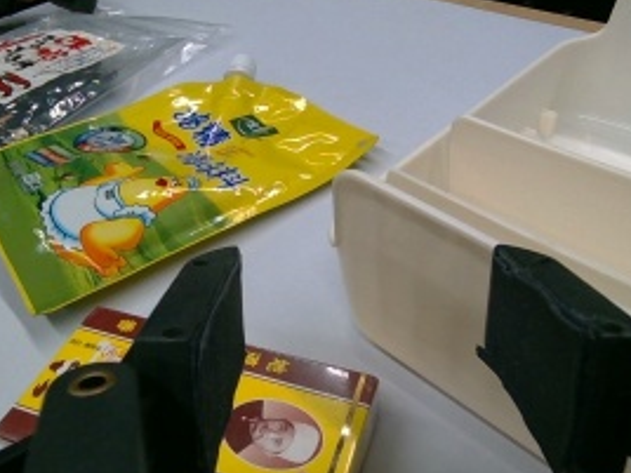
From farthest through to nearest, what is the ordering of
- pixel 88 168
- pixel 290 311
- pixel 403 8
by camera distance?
1. pixel 403 8
2. pixel 88 168
3. pixel 290 311

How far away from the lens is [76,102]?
1.191 ft

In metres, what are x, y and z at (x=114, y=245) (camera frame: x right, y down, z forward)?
(-0.096, 0.005, 0.246)

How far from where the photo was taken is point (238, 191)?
27.5cm

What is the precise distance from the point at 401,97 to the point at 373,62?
2.39 inches

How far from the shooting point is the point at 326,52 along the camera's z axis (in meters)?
0.42

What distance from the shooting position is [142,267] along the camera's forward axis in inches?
9.48

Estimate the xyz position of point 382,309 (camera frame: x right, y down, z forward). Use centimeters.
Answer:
(2.4, 2.6, 18.1)

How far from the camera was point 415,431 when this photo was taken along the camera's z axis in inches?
7.22

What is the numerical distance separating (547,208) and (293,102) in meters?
0.19

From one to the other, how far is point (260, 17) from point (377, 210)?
404mm

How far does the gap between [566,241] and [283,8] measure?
1.291ft

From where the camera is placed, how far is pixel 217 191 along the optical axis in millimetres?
274

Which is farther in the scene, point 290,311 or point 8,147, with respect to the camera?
point 8,147

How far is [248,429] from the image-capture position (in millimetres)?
163

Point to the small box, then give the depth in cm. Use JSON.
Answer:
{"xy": [295, 434], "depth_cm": 16.1}

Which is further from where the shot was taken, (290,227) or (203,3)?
(203,3)

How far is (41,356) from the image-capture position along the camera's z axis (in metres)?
0.22
